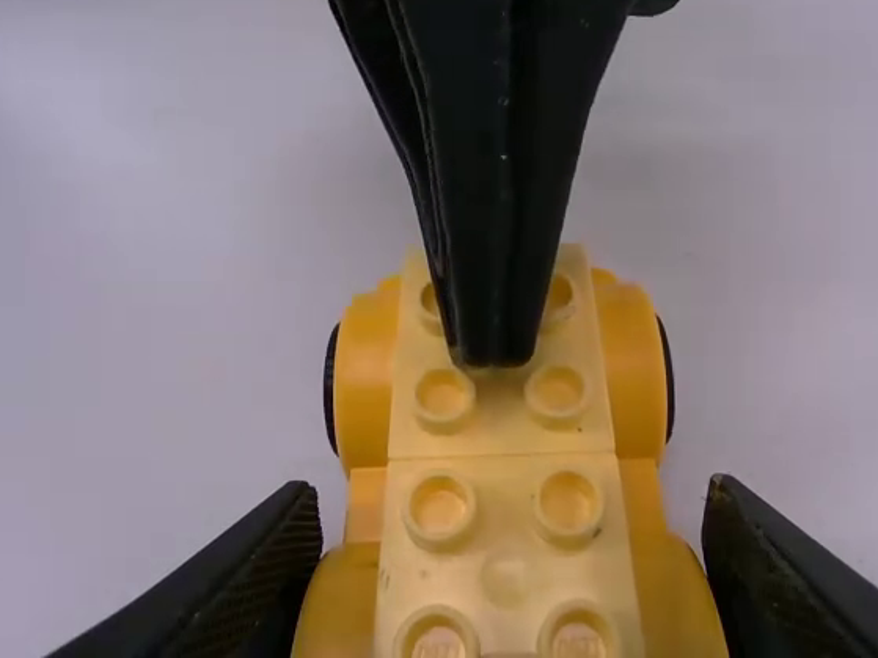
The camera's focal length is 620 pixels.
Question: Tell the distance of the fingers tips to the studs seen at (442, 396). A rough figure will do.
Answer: 2 centimeters

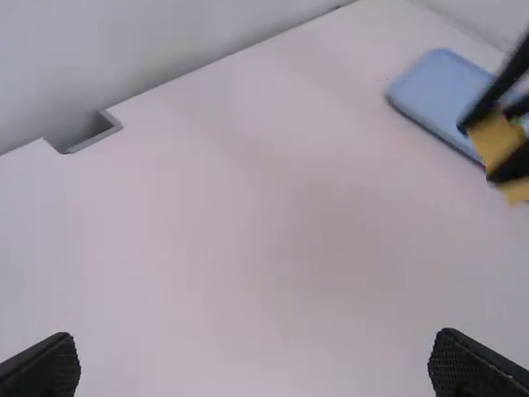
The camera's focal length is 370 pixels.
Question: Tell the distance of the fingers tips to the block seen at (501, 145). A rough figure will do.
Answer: 18 centimeters

